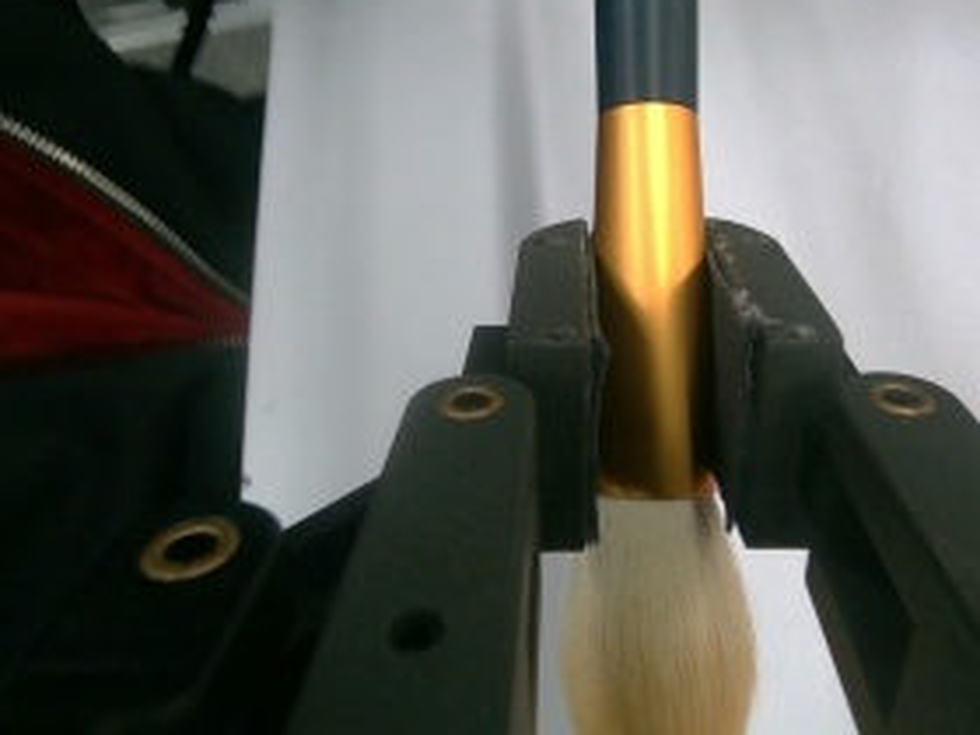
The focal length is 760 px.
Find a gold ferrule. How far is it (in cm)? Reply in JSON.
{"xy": [649, 194], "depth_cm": 8.6}
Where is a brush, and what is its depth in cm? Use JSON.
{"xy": [659, 652], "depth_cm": 7.3}
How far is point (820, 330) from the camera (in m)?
0.072
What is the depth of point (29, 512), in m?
0.187
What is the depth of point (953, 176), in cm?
21.0
